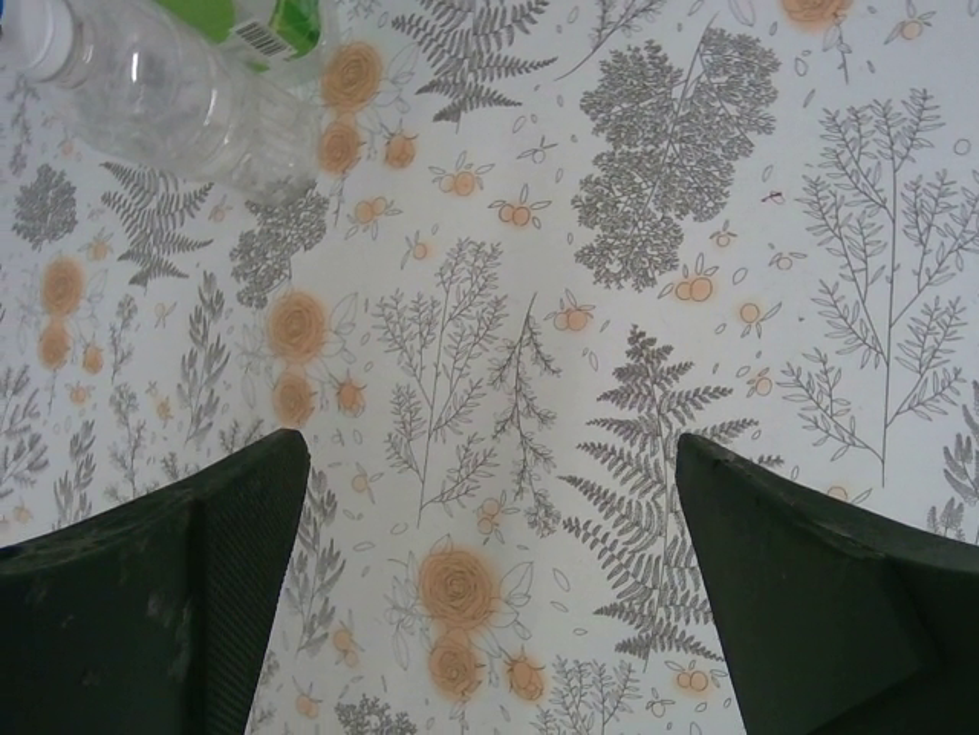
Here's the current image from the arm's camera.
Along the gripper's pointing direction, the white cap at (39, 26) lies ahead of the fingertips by 5.8in.
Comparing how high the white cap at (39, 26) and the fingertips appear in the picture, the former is higher.
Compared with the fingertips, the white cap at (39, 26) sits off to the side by 6.4in left.
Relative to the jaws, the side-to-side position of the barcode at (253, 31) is 4.7in left.
